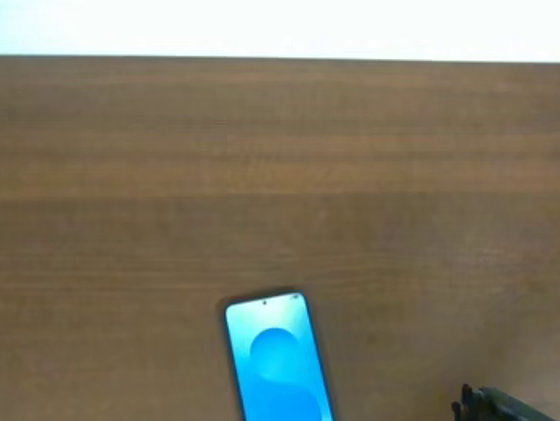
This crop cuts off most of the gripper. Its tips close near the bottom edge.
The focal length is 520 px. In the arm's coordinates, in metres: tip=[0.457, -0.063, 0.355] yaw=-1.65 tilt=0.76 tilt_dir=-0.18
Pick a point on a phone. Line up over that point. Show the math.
Phone: pixel (279, 368)
Going straight down, the gripper lands at: (184, 391)
Gap right in the picture ~ 0.081 m
Gap up in the picture ~ 0.019 m
Picture right, in the arm's axes = (cos(yaw), sin(yaw)) = (cos(-1.65), sin(-1.65)) = (-0.079, -0.997)
Picture up, in the arm's axes = (-sin(yaw), cos(yaw)) = (0.997, -0.079)
Move = gap right * picture right + gap up * picture up = 0.081 * (-0.079, -0.997) + 0.019 * (0.997, -0.079) = (0.013, -0.082) m
New position = tip + move = (0.457, -0.063) + (0.013, -0.082) = (0.470, -0.145) m
Distance to move = sqrt(0.013**2 + (-0.082)**2) = 0.083 m
Lined up before moving (within 0.02 m)? 0.083 >= 0.02, so no
